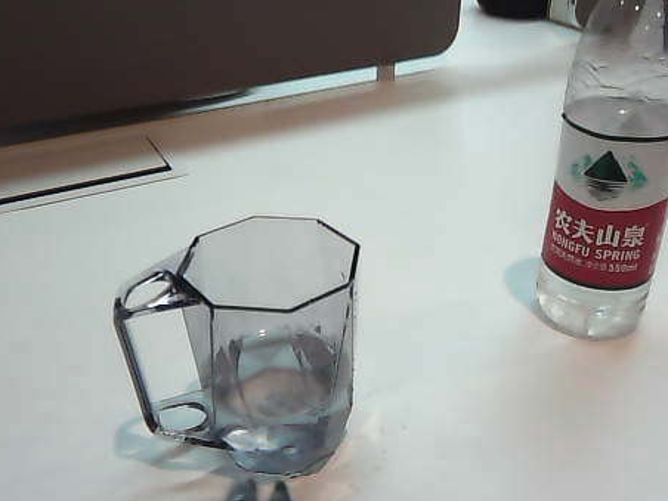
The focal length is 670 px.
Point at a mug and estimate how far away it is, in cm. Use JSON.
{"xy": [262, 287], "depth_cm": 33.7}
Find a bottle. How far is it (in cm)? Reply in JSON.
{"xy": [630, 101], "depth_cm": 33.4}
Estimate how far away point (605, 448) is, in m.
0.329
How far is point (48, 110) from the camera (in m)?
0.669
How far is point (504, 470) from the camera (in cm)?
31.8
